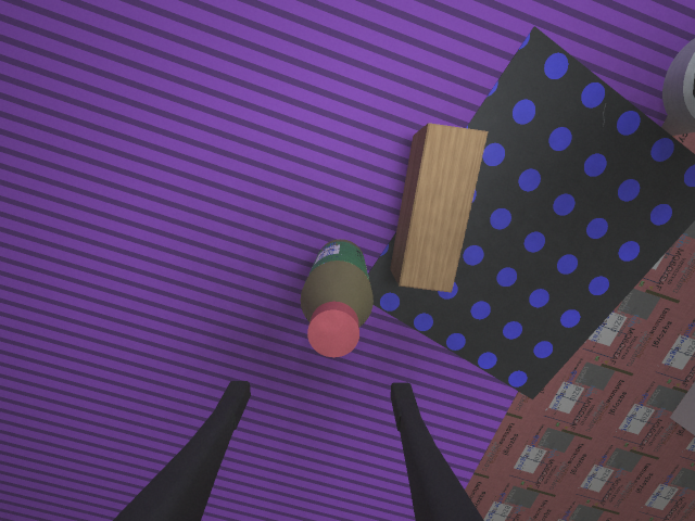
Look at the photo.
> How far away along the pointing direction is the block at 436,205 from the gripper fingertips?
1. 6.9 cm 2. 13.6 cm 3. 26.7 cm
2.
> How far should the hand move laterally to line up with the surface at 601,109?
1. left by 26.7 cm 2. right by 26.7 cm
2.
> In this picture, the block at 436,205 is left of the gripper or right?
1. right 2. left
1.
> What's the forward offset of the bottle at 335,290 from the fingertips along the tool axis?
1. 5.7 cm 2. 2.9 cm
1.
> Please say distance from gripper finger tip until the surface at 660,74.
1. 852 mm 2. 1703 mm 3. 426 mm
3.
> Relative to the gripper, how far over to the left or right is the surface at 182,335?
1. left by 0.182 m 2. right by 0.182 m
1.
